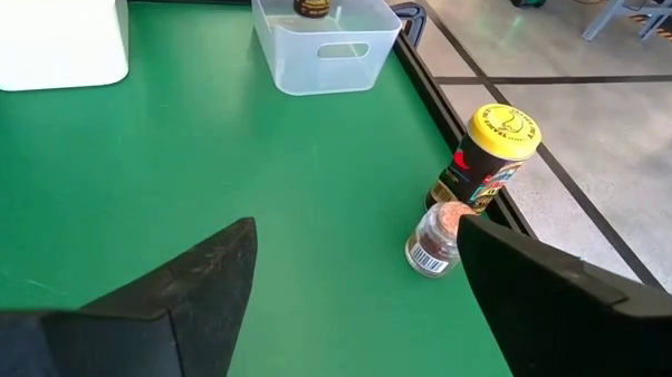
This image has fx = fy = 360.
Wrist camera up/down from the gripper's centerline toward the small jar at 438,241: down
the tray at 326,42 distance (gripper tips) (millimeters): 297
fingertip-to-yellow-lidded jar at 498,147 distance (millimeters): 184
tool tip to the small jar at 438,241 along axis (millimeters): 133
the small jar at 438,241 horizontal offset from tool tip (millimeters): 75 to the right
